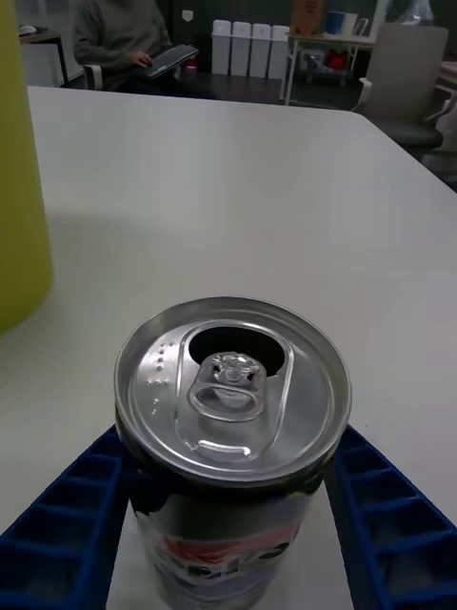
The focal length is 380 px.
### Let me know the depth of the green bin @ (19, 161). Measure in cm.
Approx. 20.3 cm

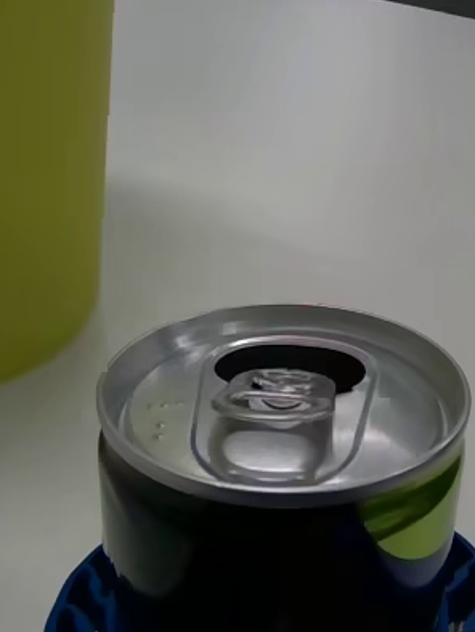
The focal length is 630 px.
### Let me know the depth of point (170, 222). Measure in cm.
Approx. 37.1 cm

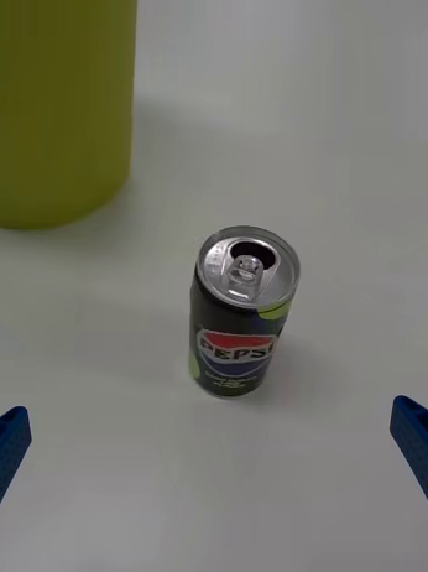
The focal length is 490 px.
### Let me know the depth of point (6, 186). Measure in cm.
Approx. 33.8 cm

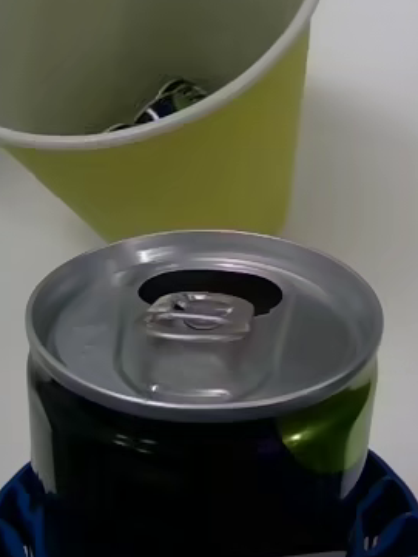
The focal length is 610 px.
### Let me know the depth of the green bin @ (130, 31). Measure in cm.
Approx. 42.8 cm

